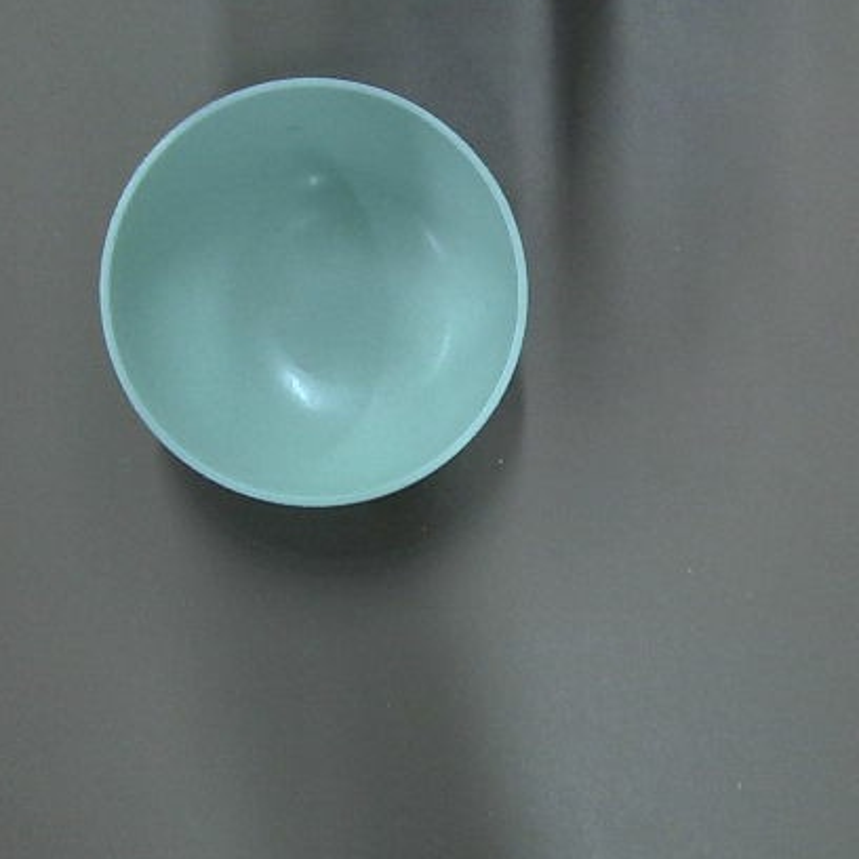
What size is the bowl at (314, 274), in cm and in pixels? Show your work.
Physical size ≈ 13.6 cm
Edge pixels: (313, 78), (313, 504)
Apparent size = 504 − 78 = 426 px
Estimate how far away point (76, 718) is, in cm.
36.5
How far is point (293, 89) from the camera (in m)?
0.311
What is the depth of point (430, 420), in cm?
34.2
